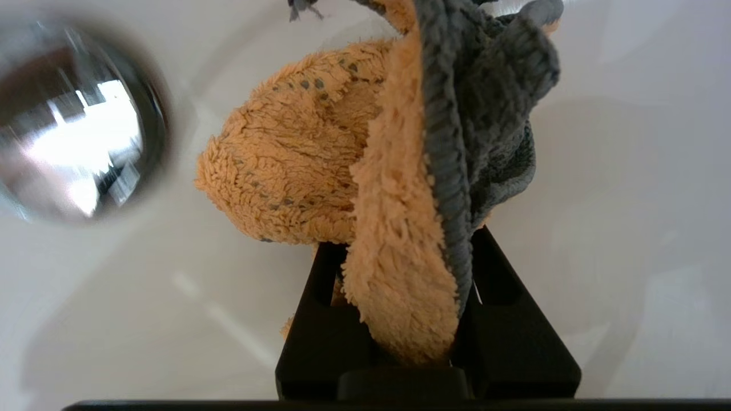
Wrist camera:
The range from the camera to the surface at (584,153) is thirteen centimetres.
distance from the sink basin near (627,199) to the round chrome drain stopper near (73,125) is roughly twenty-one centimetres
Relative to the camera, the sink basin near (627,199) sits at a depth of fourteen centimetres.
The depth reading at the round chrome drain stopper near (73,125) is fourteen centimetres.
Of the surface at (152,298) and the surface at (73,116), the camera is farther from the surface at (152,298).
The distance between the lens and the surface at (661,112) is twelve centimetres.
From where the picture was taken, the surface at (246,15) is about thirteen centimetres away.
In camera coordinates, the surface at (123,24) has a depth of thirteen centimetres.
